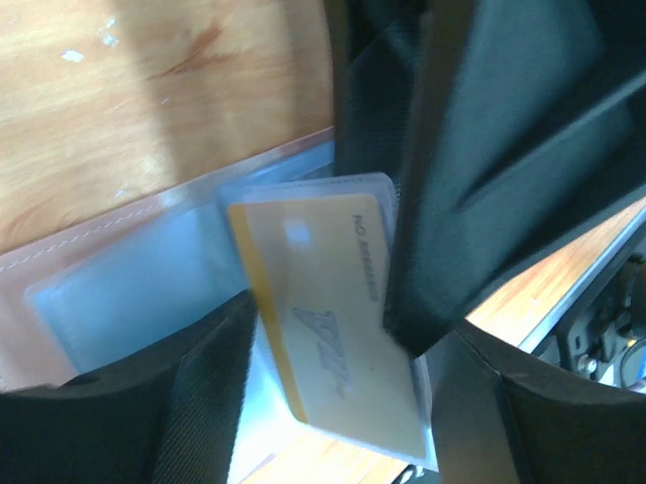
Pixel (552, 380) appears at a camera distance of 2.9 in.
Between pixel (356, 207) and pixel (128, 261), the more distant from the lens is pixel (128, 261).
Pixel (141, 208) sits 5.2 in from the camera.
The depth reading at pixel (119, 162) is 5.0 in.
